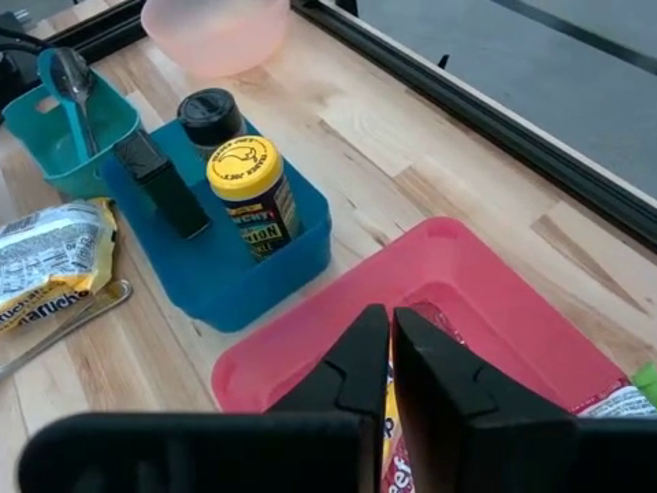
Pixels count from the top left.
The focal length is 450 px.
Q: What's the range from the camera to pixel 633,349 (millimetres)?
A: 290mm.
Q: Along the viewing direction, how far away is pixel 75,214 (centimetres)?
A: 39.3cm.
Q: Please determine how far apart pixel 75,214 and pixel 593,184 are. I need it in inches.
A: 17.1in.
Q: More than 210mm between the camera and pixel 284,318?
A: Yes.
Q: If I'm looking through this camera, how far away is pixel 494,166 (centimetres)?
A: 39.5cm.
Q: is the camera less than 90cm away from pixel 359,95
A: Yes.
